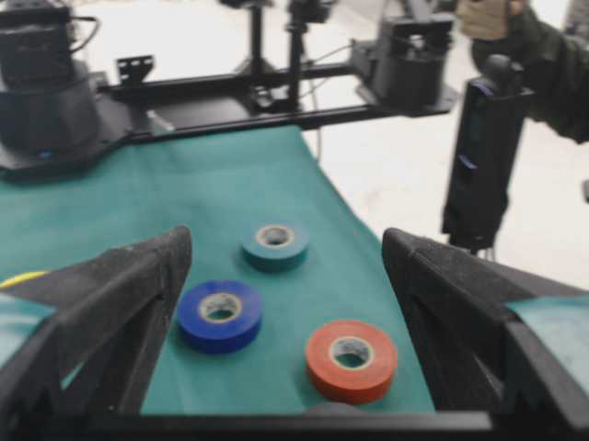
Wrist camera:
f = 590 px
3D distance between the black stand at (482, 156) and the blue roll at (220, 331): 25.5 centimeters.
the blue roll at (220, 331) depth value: 49.8 centimeters.
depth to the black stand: 40.1 centimeters.
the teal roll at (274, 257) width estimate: 6.7 centimeters.
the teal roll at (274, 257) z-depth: 58.5 centimeters.
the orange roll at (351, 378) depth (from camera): 46.2 centimeters.
